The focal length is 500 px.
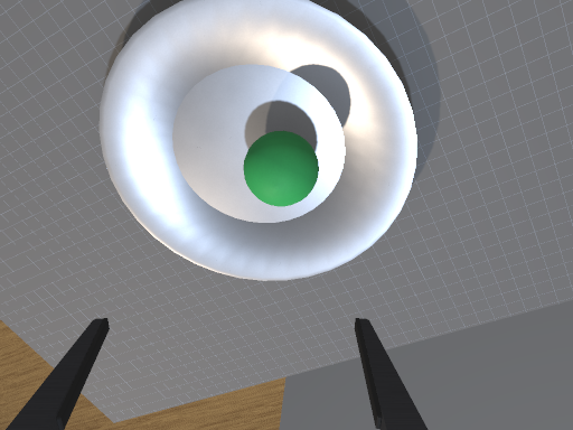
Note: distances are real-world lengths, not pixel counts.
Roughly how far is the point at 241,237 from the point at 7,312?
0.747 ft

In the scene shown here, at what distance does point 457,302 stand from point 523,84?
16.1cm

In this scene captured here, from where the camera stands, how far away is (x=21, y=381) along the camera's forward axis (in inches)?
78.68

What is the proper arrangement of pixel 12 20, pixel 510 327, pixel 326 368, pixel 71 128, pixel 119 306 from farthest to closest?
pixel 326 368 > pixel 510 327 > pixel 119 306 > pixel 71 128 > pixel 12 20

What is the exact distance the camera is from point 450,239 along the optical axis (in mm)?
327

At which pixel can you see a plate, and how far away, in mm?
[241,93], 283 mm

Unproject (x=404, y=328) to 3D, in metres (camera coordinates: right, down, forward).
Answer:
(0.090, 0.086, 0.377)

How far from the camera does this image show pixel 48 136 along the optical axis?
0.316m

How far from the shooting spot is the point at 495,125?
28.2cm

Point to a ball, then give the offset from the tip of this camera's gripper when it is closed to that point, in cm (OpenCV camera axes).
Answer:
(281, 168), offset (1.4, -5.9, 10.4)

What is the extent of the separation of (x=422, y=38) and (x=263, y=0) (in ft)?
0.279

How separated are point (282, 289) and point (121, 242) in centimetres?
12.2

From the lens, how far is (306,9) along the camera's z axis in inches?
9.58

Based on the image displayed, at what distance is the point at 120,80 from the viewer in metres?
0.274

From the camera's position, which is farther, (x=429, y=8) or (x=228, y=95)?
(x=228, y=95)

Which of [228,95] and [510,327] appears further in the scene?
[510,327]

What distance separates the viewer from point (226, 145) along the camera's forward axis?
0.302 m

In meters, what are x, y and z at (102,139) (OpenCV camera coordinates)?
(-0.109, -0.045, 0.295)

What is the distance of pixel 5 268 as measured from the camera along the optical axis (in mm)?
385
